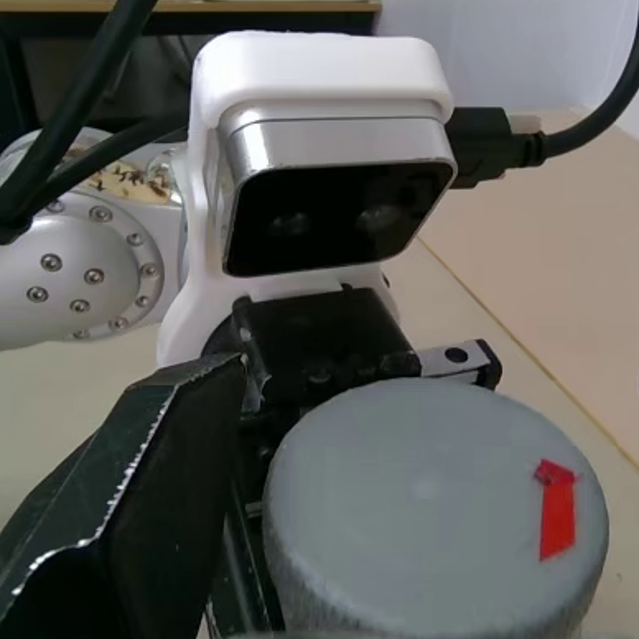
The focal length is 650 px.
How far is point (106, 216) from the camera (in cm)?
18.8
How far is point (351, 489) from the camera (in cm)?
9.2
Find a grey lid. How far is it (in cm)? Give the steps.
Location: (402, 491)
Endpoints: (265, 510), (605, 510)
Apparent span = 605 - 265 = 340 px
Actual span ≈ 4.8 cm
Distance = focal length * actual span / apparent span = 650 * 4.8 / 340 = 9.2 cm
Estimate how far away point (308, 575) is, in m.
0.081
